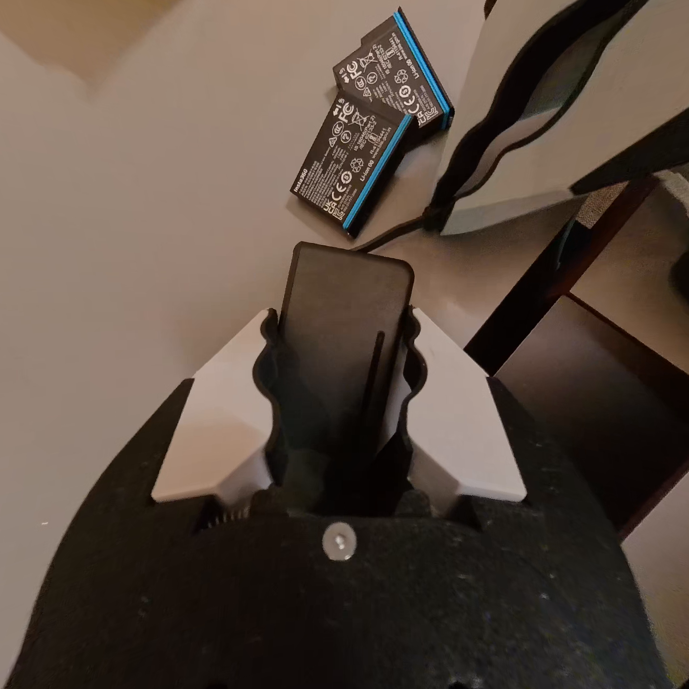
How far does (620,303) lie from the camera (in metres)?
0.140

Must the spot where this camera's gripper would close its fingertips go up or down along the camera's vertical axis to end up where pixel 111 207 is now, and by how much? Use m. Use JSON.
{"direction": "up", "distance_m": 0.066}

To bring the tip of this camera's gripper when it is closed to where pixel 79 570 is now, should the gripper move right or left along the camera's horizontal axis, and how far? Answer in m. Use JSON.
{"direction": "left", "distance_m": 0.046}

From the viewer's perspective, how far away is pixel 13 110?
0.175m

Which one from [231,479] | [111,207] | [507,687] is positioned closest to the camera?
[507,687]

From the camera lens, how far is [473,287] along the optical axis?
0.148m

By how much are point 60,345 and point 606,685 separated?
0.826 ft

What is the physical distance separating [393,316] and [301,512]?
0.329ft

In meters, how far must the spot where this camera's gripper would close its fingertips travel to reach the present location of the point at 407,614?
0.123

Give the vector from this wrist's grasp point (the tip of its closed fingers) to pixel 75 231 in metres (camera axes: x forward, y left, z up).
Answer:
(0.020, 0.161, 0.053)

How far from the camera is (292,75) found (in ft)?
0.511

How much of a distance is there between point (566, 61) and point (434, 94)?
0.182ft

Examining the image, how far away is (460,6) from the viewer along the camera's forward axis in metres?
0.145

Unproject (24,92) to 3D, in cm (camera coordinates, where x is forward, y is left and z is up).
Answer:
(17.4, 19.2, 15.2)

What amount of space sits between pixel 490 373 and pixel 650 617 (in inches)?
5.56

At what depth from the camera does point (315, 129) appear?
15.5 centimetres

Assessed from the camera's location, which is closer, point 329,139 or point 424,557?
point 424,557

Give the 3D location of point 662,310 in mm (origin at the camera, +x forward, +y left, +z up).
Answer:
(137, -151, 16)

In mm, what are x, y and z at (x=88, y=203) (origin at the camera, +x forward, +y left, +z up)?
(171, 151, 83)

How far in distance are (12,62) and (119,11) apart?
75 mm

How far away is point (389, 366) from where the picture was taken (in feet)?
0.432

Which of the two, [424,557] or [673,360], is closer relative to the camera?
[424,557]

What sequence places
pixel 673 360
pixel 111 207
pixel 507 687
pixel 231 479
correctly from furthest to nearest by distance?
1. pixel 111 207
2. pixel 673 360
3. pixel 231 479
4. pixel 507 687

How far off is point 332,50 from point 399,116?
68 millimetres

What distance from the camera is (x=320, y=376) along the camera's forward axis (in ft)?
0.440

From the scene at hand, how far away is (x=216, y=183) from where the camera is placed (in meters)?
0.162

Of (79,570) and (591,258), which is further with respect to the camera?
(591,258)
